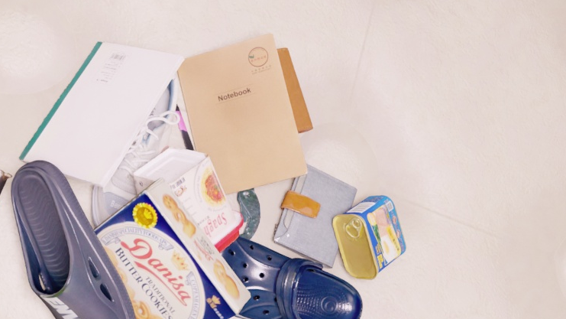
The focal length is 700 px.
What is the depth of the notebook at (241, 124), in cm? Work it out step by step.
Opposite edges: (222, 46), (259, 187)
Physical size parallel to the image plane: about 20.5 cm
Size in pixels = sqrt((259 - 222)^2 + (187 - 46)^2) = 146 px
Depth = focal length * physical size / size in pixels = 700 * 20.5 / 146 = 98.3 cm
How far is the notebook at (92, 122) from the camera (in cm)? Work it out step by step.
Opposite edges: (150, 49), (67, 176)
Physical size parallel to the image plane: about 19.8 cm
Size in pixels = sqrt((150 - 67)^2 + (176 - 49)^2) = 152 px
Depth = focal length * physical size / size in pixels = 700 * 19.8 / 152 = 91.2 cm
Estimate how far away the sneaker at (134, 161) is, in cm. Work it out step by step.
Opposite edges: (176, 106), (92, 221)
Physical size parallel to the image plane: about 19.0 cm
Size in pixels = sqrt((176 - 92)^2 + (221 - 106)^2) = 142 px
Depth = focal length * physical size / size in pixels = 700 * 19.0 / 142 = 93.7 cm
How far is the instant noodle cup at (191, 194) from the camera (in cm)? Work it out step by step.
Opposite edges: (146, 163), (240, 233)
Physical size parallel to the image plane: about 15.2 cm
Size in pixels = sqrt((240 - 146)^2 + (233 - 163)^2) = 117 px
Depth = focal length * physical size / size in pixels = 700 * 15.2 / 117 = 90.9 cm
